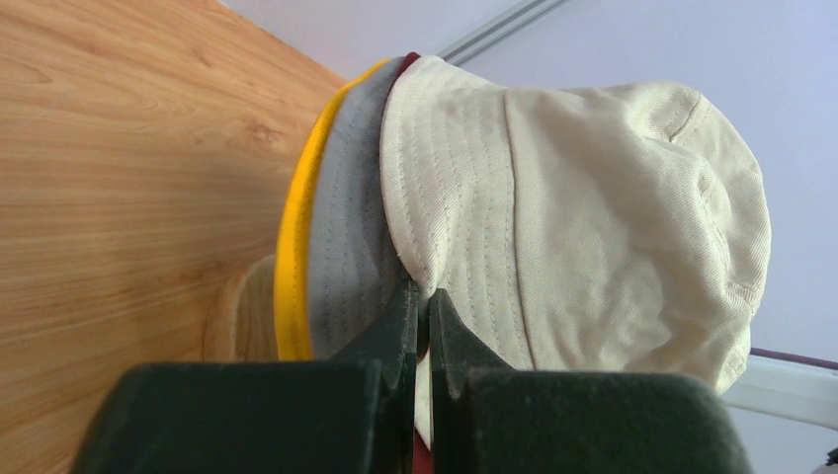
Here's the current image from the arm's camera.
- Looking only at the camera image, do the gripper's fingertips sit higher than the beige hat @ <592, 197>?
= no
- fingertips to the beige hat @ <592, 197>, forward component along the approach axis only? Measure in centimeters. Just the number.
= 3.6
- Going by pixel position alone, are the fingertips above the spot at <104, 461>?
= yes
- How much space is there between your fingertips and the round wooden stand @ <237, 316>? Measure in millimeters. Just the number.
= 148
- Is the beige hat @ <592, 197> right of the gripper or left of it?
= right
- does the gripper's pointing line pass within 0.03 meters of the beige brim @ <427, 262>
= yes
